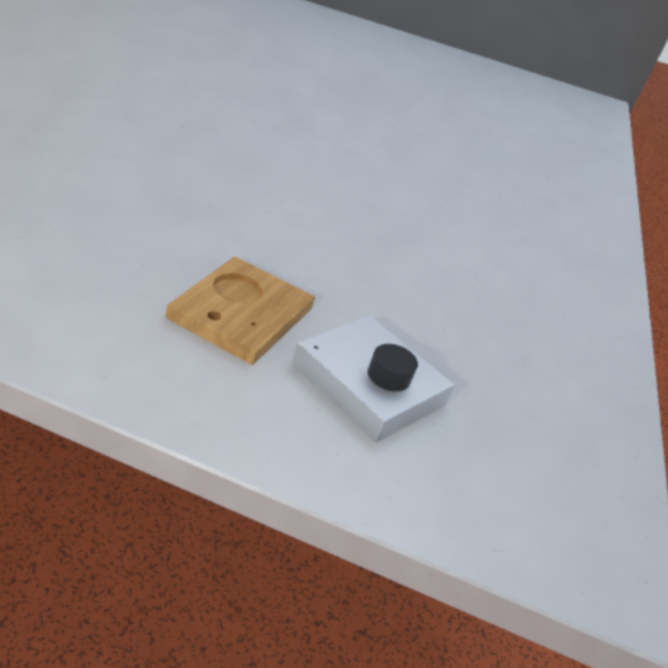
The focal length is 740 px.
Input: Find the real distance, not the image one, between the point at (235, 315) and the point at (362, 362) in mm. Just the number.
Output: 104
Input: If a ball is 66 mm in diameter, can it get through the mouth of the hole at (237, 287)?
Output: No
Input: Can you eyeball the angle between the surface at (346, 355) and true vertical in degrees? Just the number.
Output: 90
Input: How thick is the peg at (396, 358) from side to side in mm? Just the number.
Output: 33
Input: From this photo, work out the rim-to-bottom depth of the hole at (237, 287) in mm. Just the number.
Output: 6
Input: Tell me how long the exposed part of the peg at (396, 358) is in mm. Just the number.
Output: 17
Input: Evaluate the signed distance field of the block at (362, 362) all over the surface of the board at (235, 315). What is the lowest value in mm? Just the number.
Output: 21
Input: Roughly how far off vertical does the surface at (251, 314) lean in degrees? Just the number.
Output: 90
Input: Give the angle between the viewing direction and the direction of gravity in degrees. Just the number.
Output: 54
